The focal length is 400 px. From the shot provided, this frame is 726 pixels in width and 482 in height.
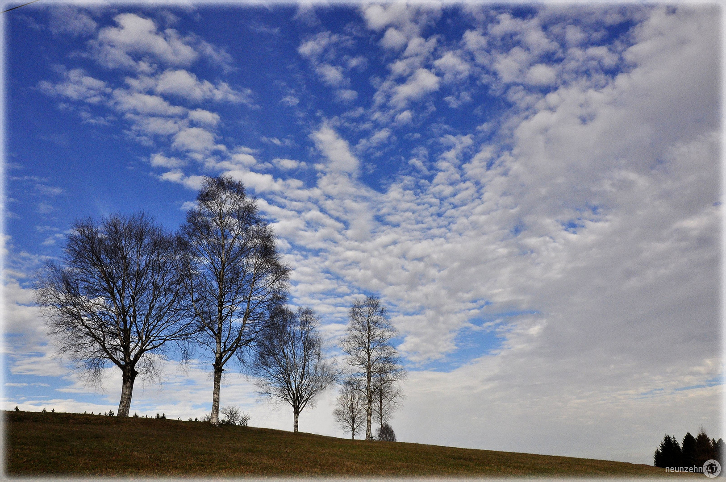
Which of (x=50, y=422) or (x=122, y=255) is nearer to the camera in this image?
(x=50, y=422)

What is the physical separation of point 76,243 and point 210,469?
17.5 m

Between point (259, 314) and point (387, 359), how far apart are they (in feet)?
53.7

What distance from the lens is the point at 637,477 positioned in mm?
20141

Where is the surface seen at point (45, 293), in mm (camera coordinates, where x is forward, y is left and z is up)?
(22688, 17922, -2964)

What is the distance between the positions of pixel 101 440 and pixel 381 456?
494 inches

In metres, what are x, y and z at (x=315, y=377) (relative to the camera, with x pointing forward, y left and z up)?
(40.34, 4.82, -13.70)

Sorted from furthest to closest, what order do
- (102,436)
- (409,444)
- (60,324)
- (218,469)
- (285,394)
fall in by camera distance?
(285,394), (409,444), (60,324), (102,436), (218,469)

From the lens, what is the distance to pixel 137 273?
24.8 m

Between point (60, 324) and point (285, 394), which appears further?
point (285, 394)

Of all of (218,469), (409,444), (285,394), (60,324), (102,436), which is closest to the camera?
(218,469)

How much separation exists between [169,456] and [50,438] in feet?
14.5

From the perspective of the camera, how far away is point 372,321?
39.1 metres

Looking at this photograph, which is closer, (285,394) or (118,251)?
(118,251)

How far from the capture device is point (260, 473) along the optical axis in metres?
13.5

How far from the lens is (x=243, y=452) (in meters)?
17.2

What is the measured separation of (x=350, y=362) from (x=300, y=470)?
2401 centimetres

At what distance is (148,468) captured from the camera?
1266 cm

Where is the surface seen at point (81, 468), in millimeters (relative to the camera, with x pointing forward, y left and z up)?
(11922, 8344, -6754)

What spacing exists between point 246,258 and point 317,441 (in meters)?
12.5

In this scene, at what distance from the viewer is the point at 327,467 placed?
15.8 m

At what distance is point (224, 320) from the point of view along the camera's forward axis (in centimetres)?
2564

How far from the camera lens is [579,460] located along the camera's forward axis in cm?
2773
